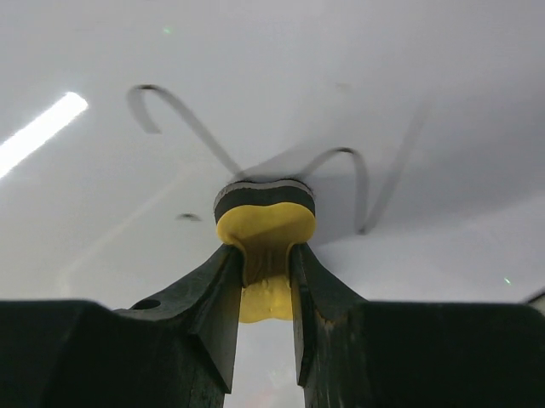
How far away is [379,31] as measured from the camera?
0.327 ft

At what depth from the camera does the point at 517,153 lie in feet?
0.429

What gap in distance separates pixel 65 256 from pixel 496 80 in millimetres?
189

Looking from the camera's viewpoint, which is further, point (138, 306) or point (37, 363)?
point (138, 306)

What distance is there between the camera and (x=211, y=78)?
0.104 metres

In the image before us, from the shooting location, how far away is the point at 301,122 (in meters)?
0.114

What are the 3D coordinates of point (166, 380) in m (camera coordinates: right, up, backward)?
(-0.019, -0.031, -0.057)

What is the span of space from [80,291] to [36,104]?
0.104 m

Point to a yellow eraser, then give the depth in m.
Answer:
(265, 223), 0.121 m

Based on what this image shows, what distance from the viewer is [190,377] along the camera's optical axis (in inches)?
2.58

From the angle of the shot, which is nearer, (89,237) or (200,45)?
(200,45)

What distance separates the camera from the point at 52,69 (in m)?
0.101

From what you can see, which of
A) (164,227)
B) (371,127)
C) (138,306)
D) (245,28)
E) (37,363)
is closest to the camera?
(37,363)

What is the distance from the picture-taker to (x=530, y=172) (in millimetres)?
137

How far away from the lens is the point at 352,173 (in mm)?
130

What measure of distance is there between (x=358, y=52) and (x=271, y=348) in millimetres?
182

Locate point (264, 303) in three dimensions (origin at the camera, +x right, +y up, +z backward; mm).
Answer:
(-6, -42, -138)

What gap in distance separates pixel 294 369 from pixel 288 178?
15.6 cm
